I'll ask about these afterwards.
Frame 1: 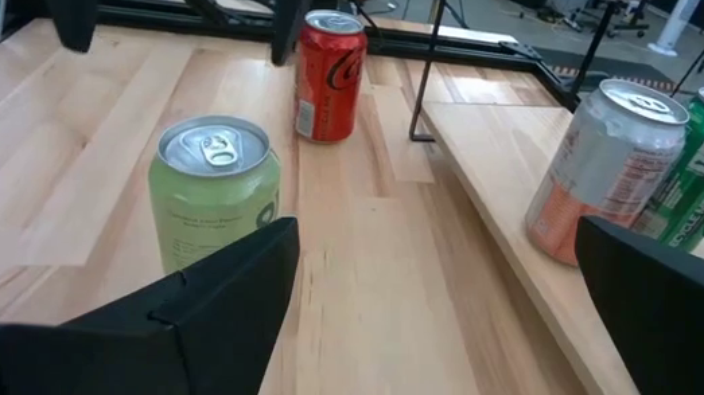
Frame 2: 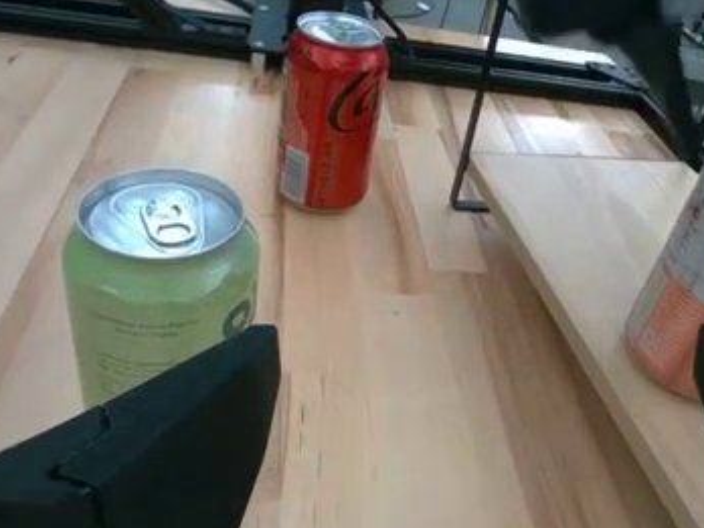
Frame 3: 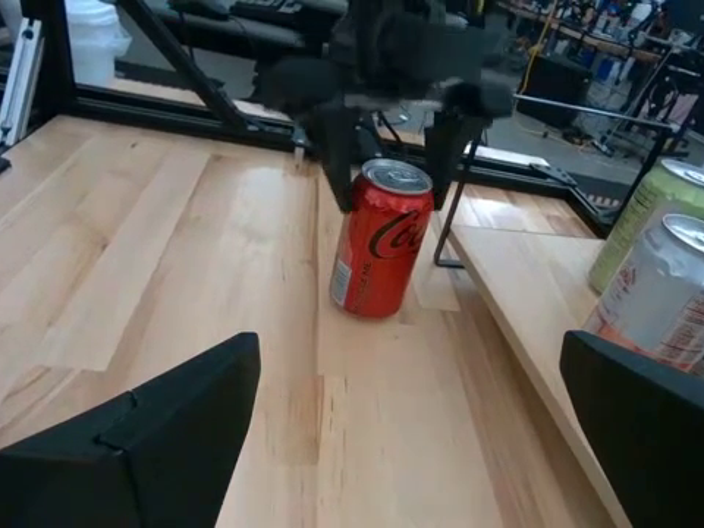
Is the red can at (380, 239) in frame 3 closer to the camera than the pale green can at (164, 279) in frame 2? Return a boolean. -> false
